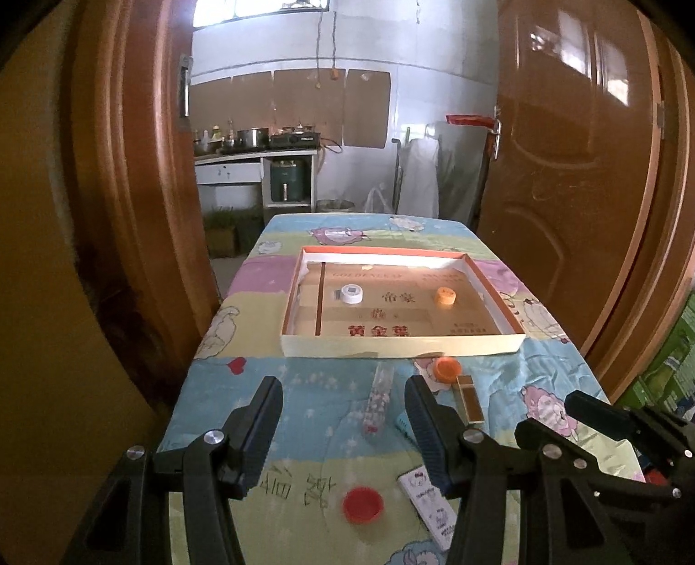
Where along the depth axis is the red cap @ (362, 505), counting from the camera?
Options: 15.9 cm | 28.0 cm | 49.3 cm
15.9 cm
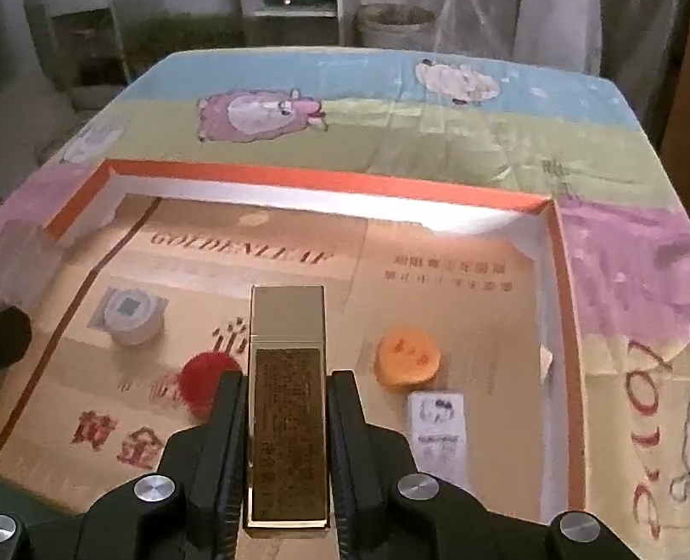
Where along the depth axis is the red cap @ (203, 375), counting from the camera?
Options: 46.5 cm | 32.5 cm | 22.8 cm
22.8 cm
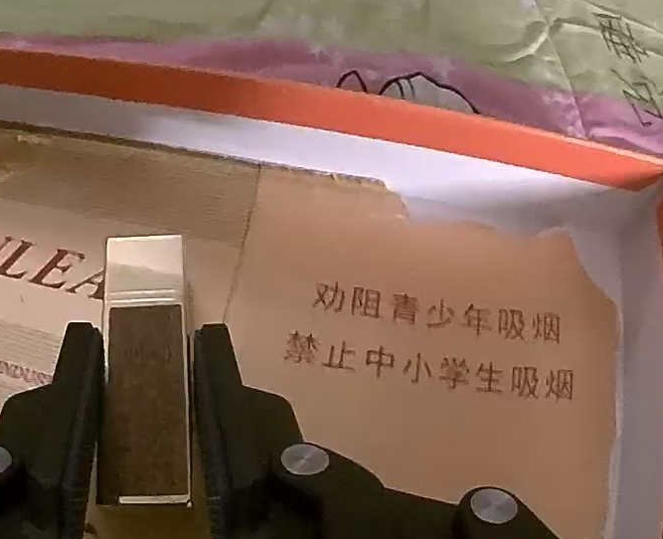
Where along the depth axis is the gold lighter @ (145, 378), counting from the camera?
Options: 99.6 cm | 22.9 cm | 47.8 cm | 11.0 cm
11.0 cm
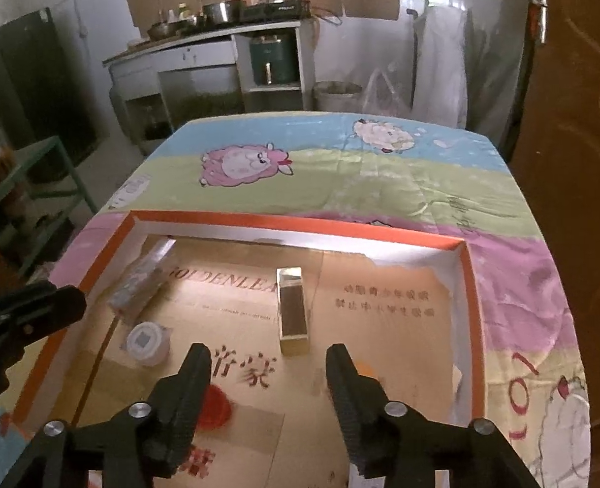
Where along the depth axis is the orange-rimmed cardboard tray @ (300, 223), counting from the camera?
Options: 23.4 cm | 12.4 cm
23.4 cm
